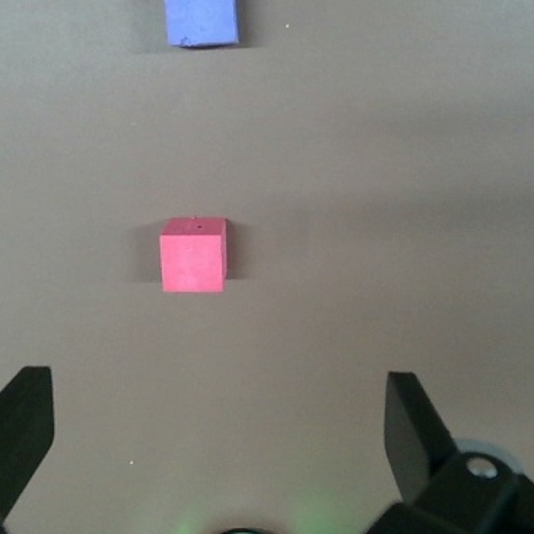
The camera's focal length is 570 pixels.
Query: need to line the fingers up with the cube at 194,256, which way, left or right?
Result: Left
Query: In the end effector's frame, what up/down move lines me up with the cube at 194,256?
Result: 3.6cm down
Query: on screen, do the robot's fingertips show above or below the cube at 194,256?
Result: Below
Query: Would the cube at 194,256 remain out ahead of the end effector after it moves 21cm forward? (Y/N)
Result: Y
